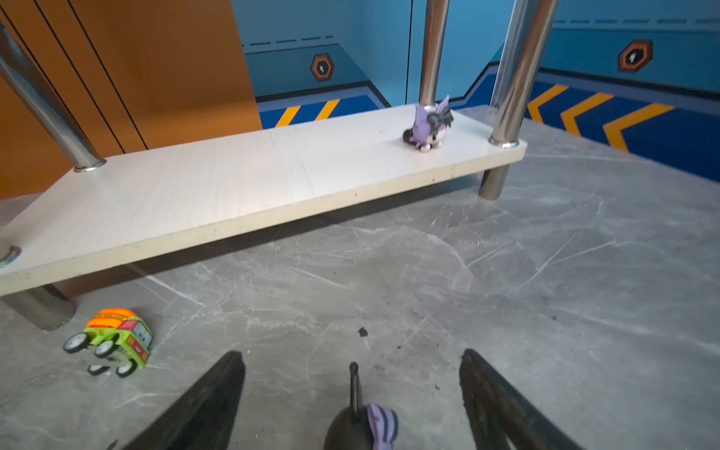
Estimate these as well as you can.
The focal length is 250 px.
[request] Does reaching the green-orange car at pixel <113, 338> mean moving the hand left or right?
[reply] left
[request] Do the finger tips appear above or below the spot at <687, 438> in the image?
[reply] Above
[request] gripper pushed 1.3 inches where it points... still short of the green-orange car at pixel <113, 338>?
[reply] Yes
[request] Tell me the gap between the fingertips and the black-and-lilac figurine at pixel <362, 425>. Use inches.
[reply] 1.4
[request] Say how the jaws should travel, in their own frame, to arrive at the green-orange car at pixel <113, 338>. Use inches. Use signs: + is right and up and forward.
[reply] (-6.5, -2.4, 2.5)
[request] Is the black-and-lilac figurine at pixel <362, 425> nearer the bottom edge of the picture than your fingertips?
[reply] Yes
